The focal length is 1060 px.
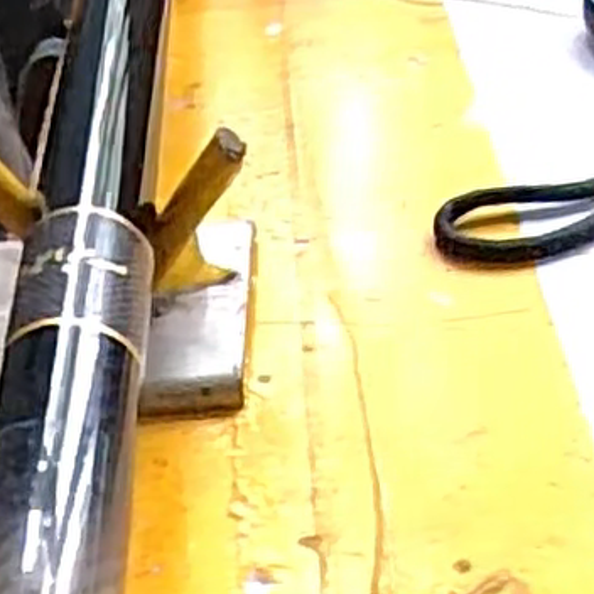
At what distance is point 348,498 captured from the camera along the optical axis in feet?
0.59

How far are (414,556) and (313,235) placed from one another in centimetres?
9.6

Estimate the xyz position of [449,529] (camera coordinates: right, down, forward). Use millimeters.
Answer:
(25, 39, 173)

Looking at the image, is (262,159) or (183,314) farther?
(262,159)

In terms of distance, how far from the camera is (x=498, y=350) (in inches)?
8.16

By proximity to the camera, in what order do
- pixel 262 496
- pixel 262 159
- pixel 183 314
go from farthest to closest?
1. pixel 262 159
2. pixel 183 314
3. pixel 262 496

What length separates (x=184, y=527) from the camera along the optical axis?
180mm

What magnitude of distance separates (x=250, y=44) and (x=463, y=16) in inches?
2.55

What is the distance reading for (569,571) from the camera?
16.2 cm

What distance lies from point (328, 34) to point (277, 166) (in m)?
0.07

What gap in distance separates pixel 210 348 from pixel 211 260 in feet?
0.08

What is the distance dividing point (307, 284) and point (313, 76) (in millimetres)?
94

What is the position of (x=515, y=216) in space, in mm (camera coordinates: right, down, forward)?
(49, -18, 240)

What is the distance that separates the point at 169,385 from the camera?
0.670 feet

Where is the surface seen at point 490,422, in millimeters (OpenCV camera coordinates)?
(35, 23, 190)

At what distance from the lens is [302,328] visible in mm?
219

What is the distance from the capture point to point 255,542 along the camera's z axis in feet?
0.58

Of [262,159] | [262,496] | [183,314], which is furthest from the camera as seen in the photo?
[262,159]

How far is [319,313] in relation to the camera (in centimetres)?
22.3

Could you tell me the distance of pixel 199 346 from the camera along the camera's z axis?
211mm
